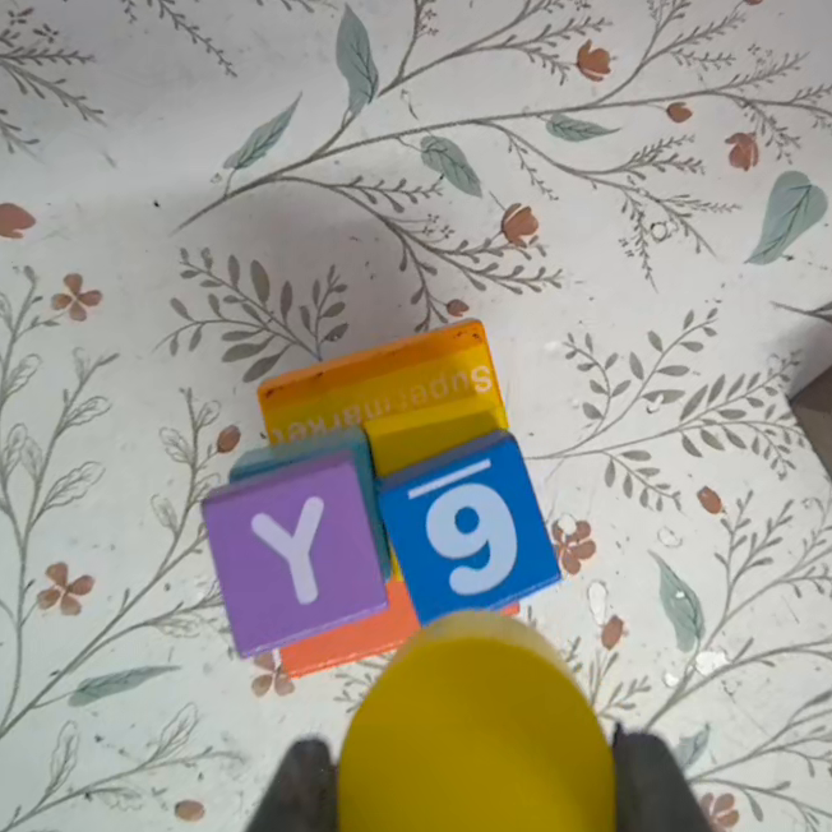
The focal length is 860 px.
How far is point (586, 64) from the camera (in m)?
0.268
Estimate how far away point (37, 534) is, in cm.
23.8
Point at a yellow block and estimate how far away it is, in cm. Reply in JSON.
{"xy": [475, 780], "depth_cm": 8.9}
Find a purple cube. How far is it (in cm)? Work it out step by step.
Position in the image: (289, 520)
Opposite edges: (217, 572), (375, 531)
Size in pixels = √((375 - 217)² + (572 - 531)²) = 163 px
Physical size ≈ 3.0 cm
Depth = focal length · physical size / size in pixels = 860 · 3.0 / 163 = 15.8 cm
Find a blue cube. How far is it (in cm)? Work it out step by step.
Position in the image: (458, 509)
Opposite edges: (397, 557), (538, 506)
Size in pixels = √((538 - 397)² + (557 - 506)²) = 150 px
Physical size ≈ 2.9 cm
Depth = focal length · physical size / size in pixels = 860 · 2.9 / 150 = 16.6 cm
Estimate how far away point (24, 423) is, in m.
0.238
